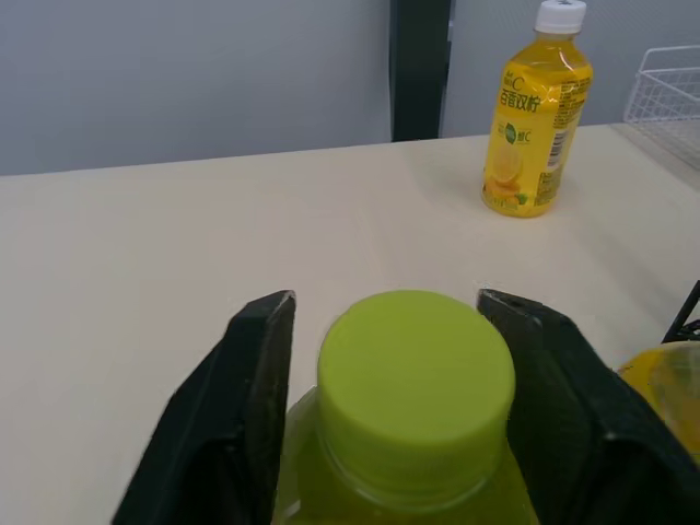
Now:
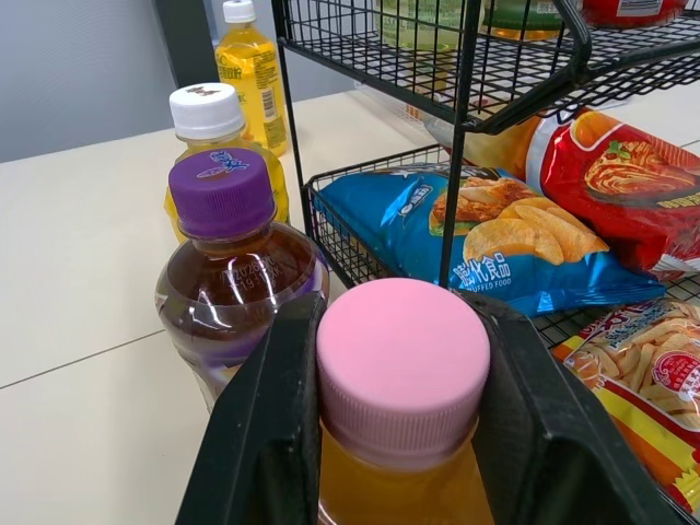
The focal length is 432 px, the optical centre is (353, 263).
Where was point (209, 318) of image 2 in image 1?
out of view
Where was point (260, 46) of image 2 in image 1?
[578, 70]
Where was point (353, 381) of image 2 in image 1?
moved
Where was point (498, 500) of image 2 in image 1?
on the gripper
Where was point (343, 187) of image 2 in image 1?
out of view
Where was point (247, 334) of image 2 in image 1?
out of view
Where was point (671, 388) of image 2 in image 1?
out of view
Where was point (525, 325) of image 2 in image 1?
on the gripper
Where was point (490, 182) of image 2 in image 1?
out of view
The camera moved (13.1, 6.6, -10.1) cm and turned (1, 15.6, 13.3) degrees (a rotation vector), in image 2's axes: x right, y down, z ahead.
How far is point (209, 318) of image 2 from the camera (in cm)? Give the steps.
Same point in image 1: out of view, so can't triangulate
Depth by eye ≈ 13.1 cm
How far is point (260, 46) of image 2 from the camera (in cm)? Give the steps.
Same point in image 1: (578, 70)
Lens distortion: small
Without the rotation = (578, 70) rotated by (-1, -15.6, -13.3) degrees = (401, 65)
Disparity in x = 401 − 260 = 141 px
Pixels from centre = 401 − 353 = 48 px
Depth = (focal length × move right − pixels from centre × move ahead) ÷ disparity = (432 × 13.1 − 48 × (-10.1)) ÷ 141 = (5659.2 − (-484.8)) ÷ 141 = 6144 ÷ 141 = 43.6 cm
